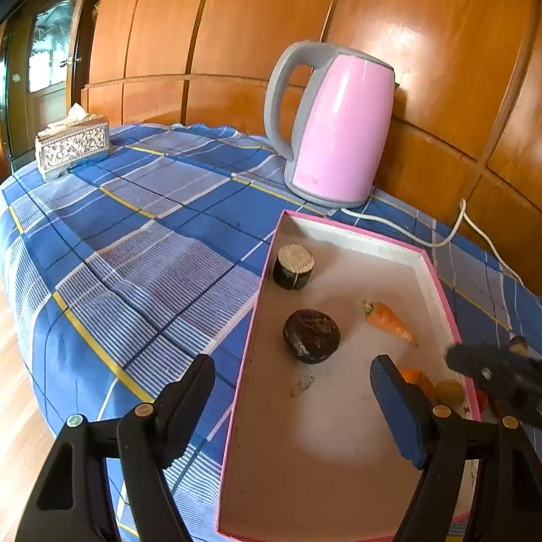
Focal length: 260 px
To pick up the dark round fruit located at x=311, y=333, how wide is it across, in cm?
About 4.0 cm.
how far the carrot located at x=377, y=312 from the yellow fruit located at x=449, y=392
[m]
About 0.097 m.
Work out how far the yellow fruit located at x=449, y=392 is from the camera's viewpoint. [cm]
About 17.3 cm.
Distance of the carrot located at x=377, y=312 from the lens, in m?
About 0.221 m.
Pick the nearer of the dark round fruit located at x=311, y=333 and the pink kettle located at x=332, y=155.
The dark round fruit.
